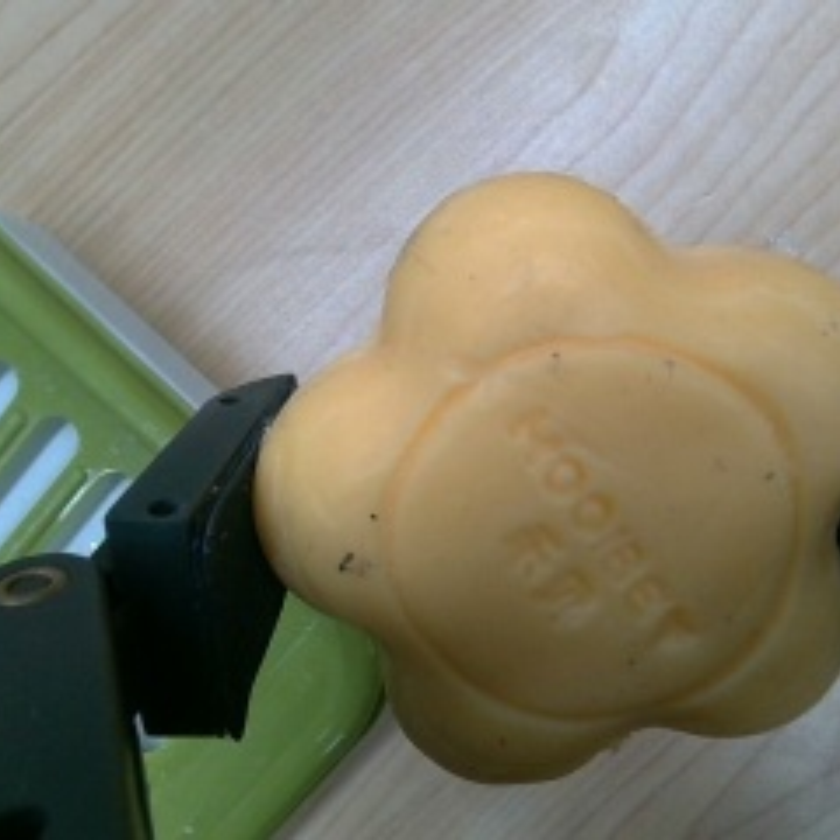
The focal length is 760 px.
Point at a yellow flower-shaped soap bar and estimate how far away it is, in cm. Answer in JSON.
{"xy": [561, 474], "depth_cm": 6.1}
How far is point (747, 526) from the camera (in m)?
0.062
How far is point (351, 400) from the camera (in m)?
0.067
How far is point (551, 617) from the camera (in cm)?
6.4
